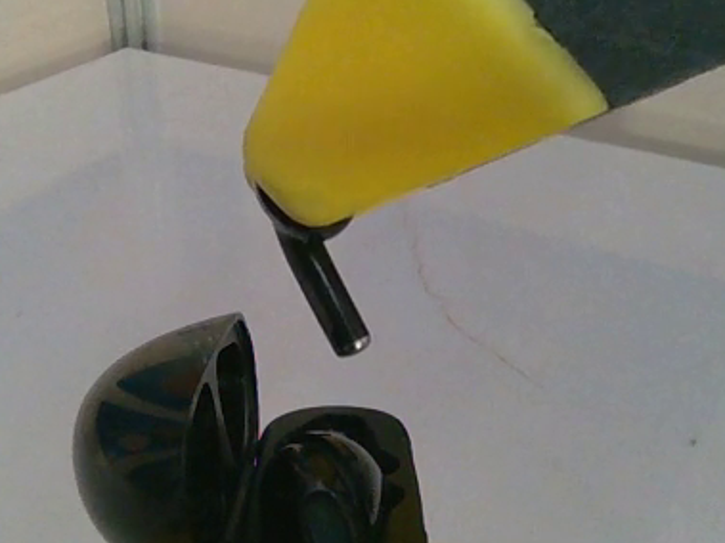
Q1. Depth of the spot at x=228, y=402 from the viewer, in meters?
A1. Estimated at 0.091 meters.

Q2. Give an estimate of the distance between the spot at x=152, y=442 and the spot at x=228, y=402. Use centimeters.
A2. ~2.3 centimeters

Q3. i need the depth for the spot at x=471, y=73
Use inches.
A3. Approximately 3.1 inches.

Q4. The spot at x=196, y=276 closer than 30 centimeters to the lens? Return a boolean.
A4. False

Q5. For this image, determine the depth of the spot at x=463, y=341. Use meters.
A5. I'd estimate 0.367 meters.

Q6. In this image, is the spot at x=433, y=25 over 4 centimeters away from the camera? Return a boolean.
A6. True

